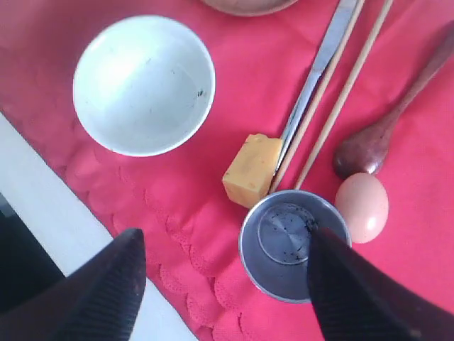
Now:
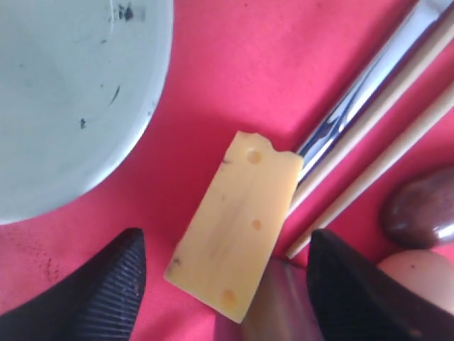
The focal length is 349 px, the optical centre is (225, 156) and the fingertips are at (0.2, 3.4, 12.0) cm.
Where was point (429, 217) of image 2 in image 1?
[352, 155]
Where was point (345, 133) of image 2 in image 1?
[300, 125]
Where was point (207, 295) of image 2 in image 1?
[241, 184]
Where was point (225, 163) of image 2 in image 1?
[246, 143]
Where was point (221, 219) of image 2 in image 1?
[246, 160]
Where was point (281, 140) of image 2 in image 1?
[271, 135]
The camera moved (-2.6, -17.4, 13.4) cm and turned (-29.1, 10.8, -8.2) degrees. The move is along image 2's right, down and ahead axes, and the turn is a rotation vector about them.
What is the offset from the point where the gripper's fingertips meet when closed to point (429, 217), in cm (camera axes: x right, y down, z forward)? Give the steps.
Same point in image 1: (352, 155)
Lens distortion: small
With the camera's turn undone = (352, 155) rotated by (29.1, -10.8, 8.2) degrees = (304, -18)
Disparity in y = -18 - 217 = -235 px
Pixels from centre = -18 - 156 = -174 px
Depth = (focal length * move down - pixels from centre * move ahead) / disparity = (349 * (-17.4) - (-174) * 13.4) / (-235) = (-6072.6 - (-2331.6)) / (-235) = -3741 / (-235) = 15.9 cm
Right of the camera = (x - centre x) * depth / focal length = (429 - 225) * 15.9 / 349 = 9.3 cm
Down from the camera = (y - centre y) * depth / focal length = (217 - 156) * 15.9 / 349 = 2.8 cm
Offset = (right, down, depth) - fingertips = (9.3, 2.8, 15.9) - (0.2, 3.4, 12.0) = (9.1, -0.6, 3.9) cm
Between the fingers? no
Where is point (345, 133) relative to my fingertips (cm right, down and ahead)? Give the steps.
Same point in image 1: (300, 125)
Lens distortion: small
With the camera's turn undone = (300, 125) rotated by (29.1, -10.8, 8.2) degrees = (258, -68)
Disparity in y = -68 - 133 = -201 px
Pixels from centre = -68 - 156 = -224 px
Depth = (focal length * move down - pixels from centre * move ahead) / disparity = (349 * (-17.4) - (-224) * 13.4) / (-201) = (-6072.6 - (-3001.6)) / (-201) = -3071 / (-201) = 15.3 cm
Right of the camera = (x - centre x) * depth / focal length = (345 - 225) * 15.3 / 349 = 5.3 cm
Down from the camera = (y - centre y) * depth / focal length = (133 - 156) * 15.3 / 349 = -1.0 cm
Offset = (right, down, depth) - fingertips = (5.3, -1.0, 15.3) - (0.2, 3.4, 12.0) = (5.1, -4.4, 3.3) cm
Between the fingers? no
